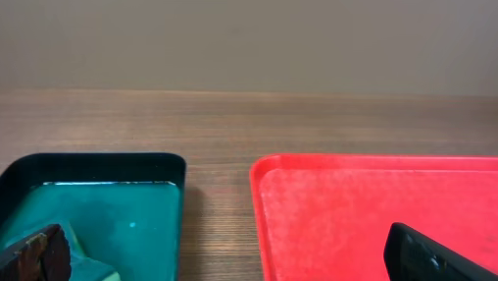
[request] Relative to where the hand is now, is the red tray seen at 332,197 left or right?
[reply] Right, judging by the image.
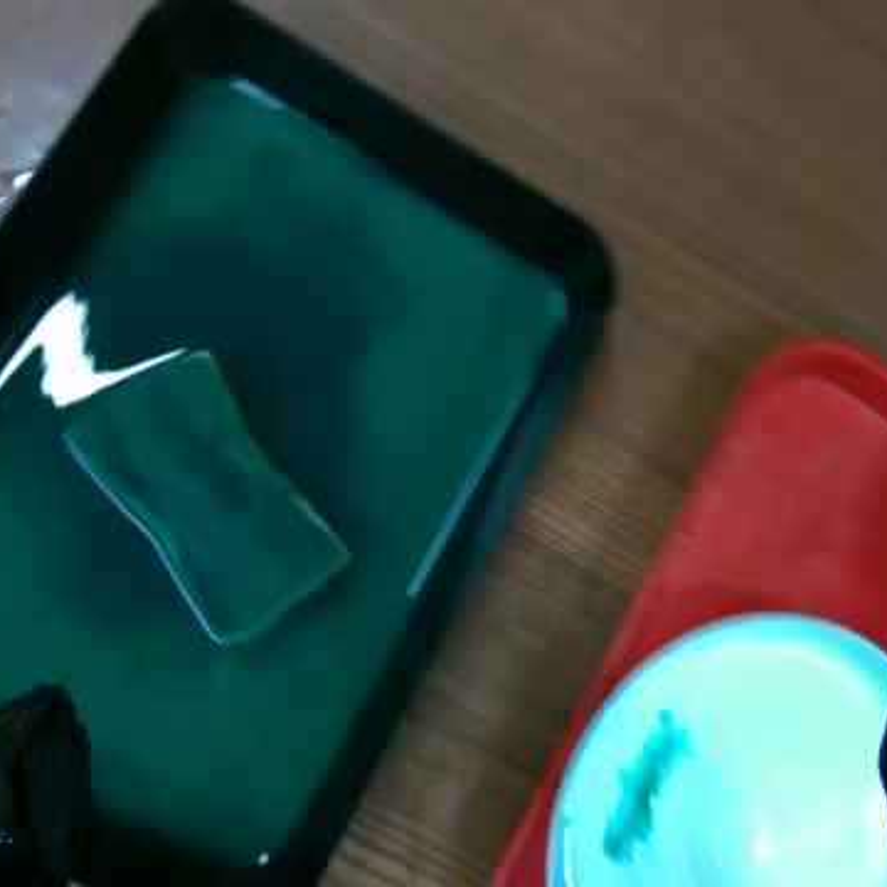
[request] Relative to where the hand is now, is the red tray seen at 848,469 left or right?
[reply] Right, judging by the image.
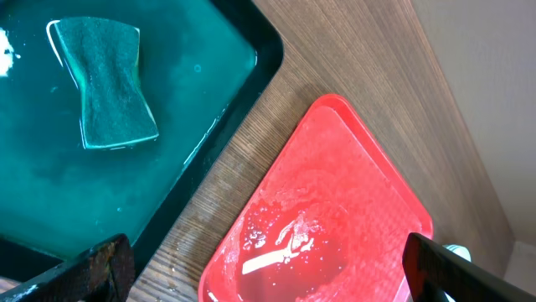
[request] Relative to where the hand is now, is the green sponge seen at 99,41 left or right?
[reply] Left, judging by the image.
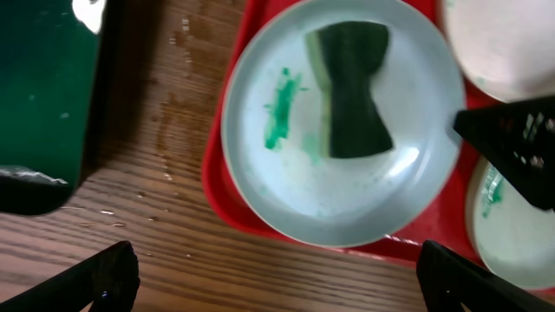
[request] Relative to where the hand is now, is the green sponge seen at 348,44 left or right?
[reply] Right, judging by the image.
